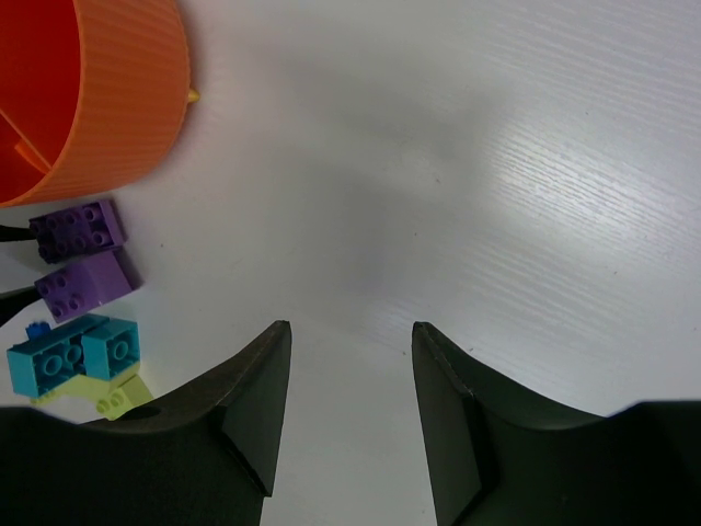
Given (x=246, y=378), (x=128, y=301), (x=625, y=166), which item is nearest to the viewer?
(x=246, y=378)

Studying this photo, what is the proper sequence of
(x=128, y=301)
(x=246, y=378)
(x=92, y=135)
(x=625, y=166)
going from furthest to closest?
(x=128, y=301) → (x=625, y=166) → (x=92, y=135) → (x=246, y=378)

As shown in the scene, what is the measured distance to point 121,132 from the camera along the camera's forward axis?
20.1cm

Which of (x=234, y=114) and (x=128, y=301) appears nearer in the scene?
(x=234, y=114)

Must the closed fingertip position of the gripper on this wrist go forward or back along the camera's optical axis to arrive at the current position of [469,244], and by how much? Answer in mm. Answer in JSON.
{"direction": "forward", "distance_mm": 94}

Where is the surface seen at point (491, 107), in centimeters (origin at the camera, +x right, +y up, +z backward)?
(6.9, 8.3, -22.1)

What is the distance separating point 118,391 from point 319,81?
257 millimetres

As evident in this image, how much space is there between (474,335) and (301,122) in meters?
0.161

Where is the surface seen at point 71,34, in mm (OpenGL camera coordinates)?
(-146, 119, -217)

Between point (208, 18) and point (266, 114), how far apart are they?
0.204ft

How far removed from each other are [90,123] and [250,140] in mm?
92

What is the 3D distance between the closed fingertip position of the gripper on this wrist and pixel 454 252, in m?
0.117

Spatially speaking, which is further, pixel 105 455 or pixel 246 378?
pixel 246 378

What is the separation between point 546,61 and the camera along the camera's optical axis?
21.0cm

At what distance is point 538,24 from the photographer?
20.7 centimetres

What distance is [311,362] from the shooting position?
28.9 centimetres

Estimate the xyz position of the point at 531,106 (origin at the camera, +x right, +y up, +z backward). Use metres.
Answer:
(0.088, 0.082, -0.217)

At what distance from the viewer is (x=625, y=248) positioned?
0.225 metres

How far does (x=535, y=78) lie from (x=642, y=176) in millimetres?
73

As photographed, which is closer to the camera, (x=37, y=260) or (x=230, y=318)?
(x=230, y=318)

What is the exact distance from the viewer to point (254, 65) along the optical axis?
0.244 metres

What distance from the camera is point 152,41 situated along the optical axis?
0.199m

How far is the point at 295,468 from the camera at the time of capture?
31.7 centimetres

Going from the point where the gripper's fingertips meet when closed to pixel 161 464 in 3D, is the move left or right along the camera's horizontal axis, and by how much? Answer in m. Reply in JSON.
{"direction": "left", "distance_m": 0.020}

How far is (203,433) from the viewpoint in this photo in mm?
63

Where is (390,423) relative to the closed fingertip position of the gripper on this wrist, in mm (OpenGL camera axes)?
(24, -82, -138)

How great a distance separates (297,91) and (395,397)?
0.197 metres
